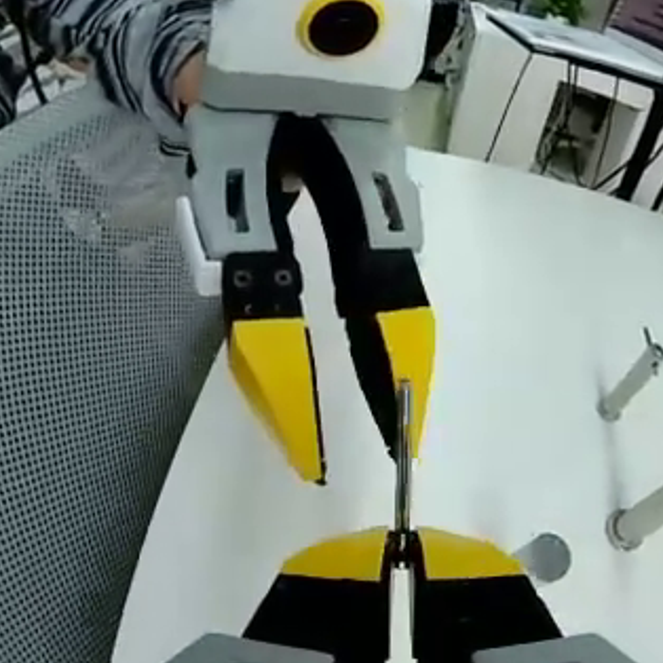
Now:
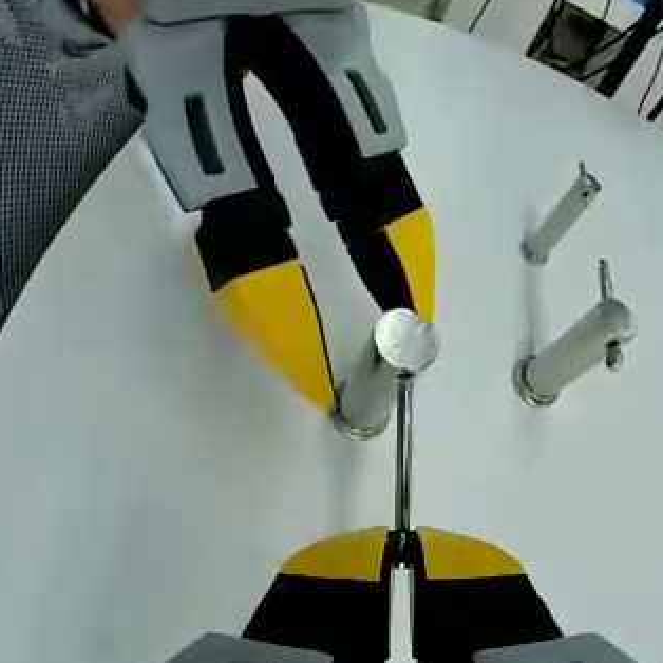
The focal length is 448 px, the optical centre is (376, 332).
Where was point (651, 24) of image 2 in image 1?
[662, 112]
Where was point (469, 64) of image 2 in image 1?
[517, 207]
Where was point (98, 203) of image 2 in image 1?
[215, 413]
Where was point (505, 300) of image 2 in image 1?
[592, 463]
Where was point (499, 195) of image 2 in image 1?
[571, 357]
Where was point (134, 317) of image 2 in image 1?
[282, 531]
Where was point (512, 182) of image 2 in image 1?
[579, 339]
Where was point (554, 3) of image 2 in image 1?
[558, 88]
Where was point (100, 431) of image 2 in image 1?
hidden
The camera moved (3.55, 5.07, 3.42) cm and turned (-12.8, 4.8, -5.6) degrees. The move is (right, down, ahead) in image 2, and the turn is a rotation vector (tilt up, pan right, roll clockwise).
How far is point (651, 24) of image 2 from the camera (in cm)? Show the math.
Same point in image 1: (662, 112)
Lens distortion: too large to triangulate
Depth ≈ 51.3 cm
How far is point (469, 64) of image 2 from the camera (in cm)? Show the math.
Same point in image 1: (517, 207)
Lens distortion: too large to triangulate
Depth ≈ 36.9 cm
